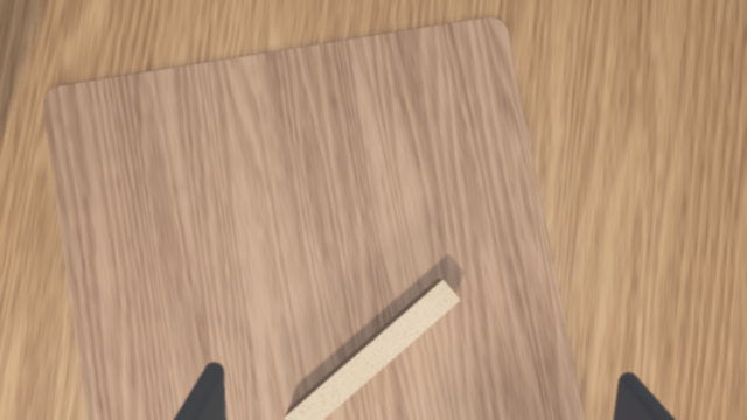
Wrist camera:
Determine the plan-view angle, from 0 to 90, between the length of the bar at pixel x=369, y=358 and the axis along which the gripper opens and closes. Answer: 42°
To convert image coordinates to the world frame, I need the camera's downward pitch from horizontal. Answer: 86°
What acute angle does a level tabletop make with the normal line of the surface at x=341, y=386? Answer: 90°
